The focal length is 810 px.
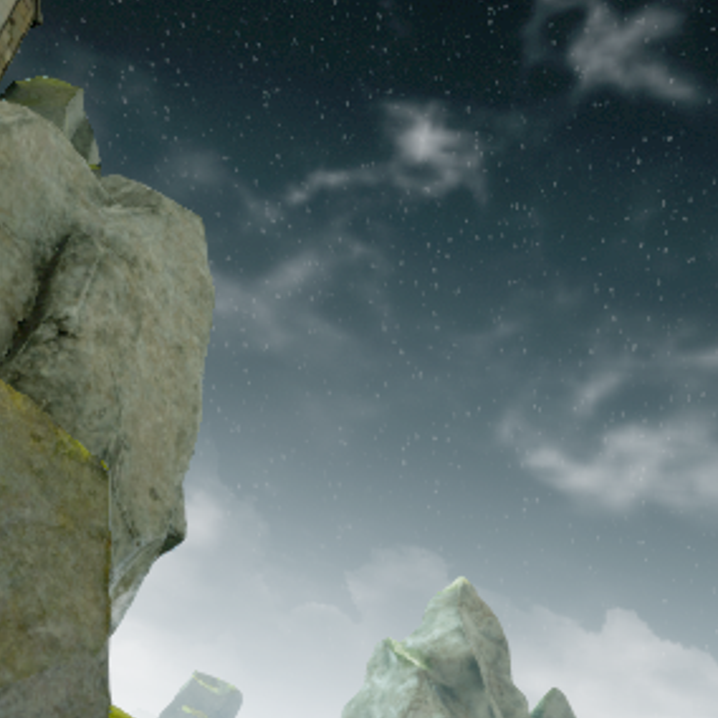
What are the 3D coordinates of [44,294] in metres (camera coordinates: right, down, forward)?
(-6.15, -1.26, 14.96)

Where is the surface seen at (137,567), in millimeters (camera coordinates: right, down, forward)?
(-4745, 4463, 16412)

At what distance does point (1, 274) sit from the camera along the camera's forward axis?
14346 millimetres

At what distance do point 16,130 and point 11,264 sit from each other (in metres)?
2.67

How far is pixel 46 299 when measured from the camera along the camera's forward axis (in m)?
14.8

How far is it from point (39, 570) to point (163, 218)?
448 inches

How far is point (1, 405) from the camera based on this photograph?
33.7ft

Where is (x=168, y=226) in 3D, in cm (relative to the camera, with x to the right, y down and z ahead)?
(-466, -315, 1909)

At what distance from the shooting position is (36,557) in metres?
9.31

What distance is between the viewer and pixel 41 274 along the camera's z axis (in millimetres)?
15351

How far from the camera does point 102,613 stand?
9743mm

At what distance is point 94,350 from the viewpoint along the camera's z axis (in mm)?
15199

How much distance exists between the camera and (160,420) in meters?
17.1

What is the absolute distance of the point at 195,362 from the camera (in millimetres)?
19001
